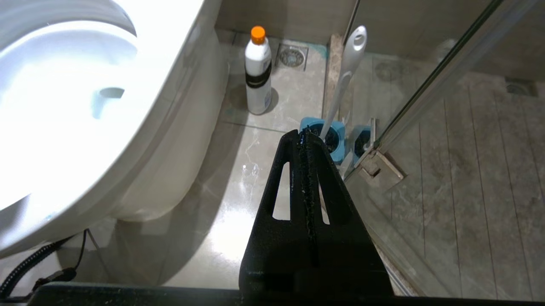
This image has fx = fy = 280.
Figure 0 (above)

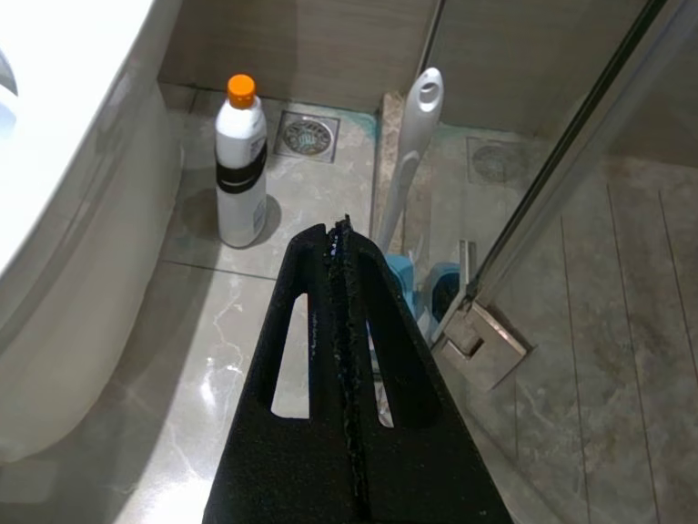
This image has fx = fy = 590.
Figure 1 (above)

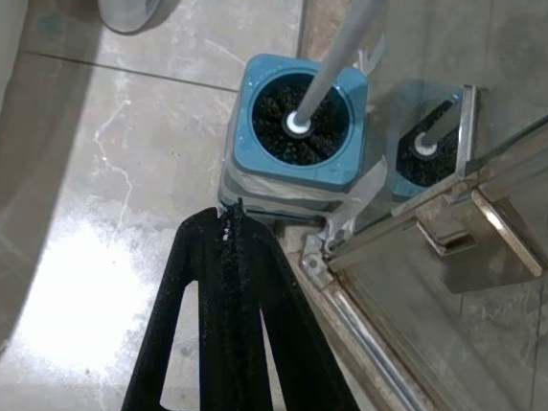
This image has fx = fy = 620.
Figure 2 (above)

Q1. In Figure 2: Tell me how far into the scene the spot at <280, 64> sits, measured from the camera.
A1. Close to 50.4cm.

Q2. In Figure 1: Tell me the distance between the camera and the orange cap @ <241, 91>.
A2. Depth: 62.6cm.

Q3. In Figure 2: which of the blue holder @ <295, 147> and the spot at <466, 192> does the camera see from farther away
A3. Farther: the blue holder @ <295, 147>

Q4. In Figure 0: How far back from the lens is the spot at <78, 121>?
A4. Estimated at 50.6cm.

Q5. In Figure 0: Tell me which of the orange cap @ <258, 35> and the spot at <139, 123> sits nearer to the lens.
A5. Going with the spot at <139, 123>.

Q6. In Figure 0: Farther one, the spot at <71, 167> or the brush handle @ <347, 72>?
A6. Looks like the brush handle @ <347, 72>.

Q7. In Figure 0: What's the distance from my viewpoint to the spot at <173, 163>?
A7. I'd estimate 57.9cm.

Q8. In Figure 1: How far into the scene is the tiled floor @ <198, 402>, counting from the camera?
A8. Estimated at 68.7cm.

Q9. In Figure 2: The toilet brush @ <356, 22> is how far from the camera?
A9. The toilet brush @ <356, 22> sits about 37.4cm away.

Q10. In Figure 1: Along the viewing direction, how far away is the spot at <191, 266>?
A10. Depth: 77.3cm.

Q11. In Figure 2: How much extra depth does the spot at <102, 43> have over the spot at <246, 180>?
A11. Roughly 12.1cm.

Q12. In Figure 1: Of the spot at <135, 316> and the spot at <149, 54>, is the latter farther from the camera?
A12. Nope

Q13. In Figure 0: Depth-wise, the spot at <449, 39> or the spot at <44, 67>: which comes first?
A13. Pretty sure it's the spot at <449, 39>.

